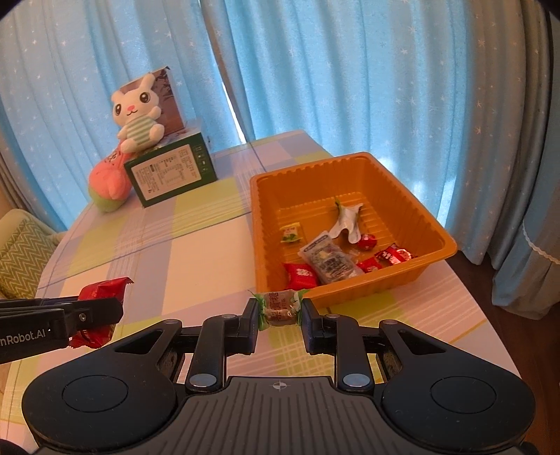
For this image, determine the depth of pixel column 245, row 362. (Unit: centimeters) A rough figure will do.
26
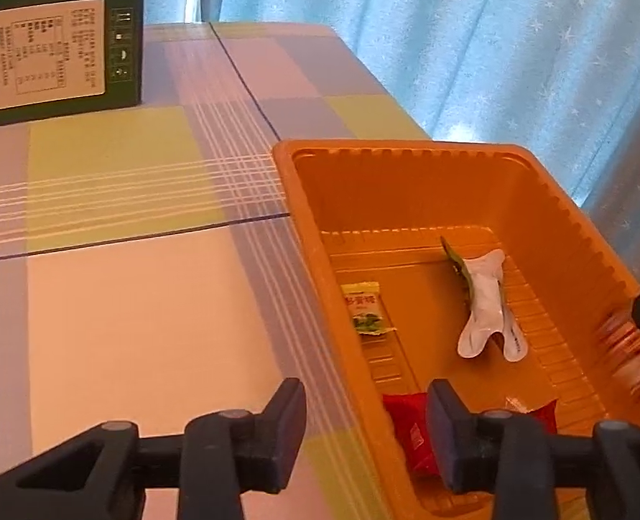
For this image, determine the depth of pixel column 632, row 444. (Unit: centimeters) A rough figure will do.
8
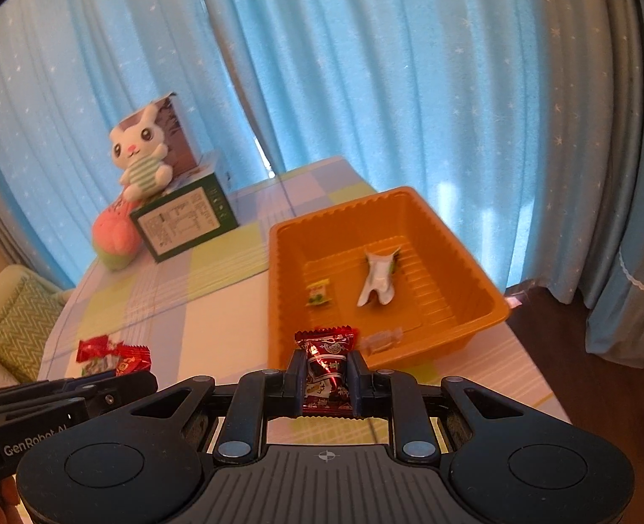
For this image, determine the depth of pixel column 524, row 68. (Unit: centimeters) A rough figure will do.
60
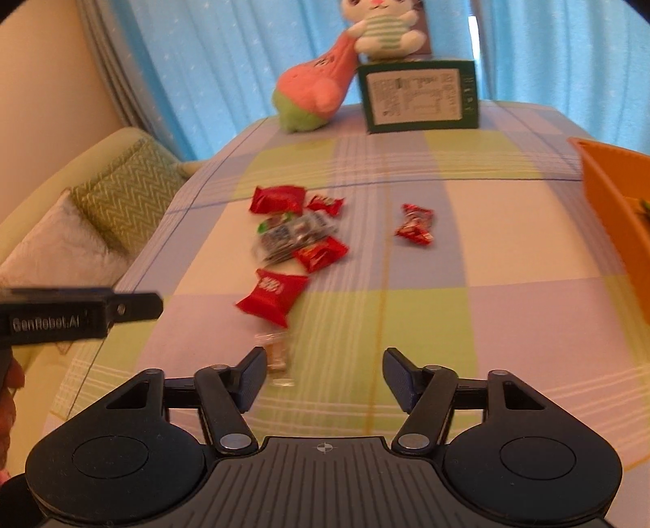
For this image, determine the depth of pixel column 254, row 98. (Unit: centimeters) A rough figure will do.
92
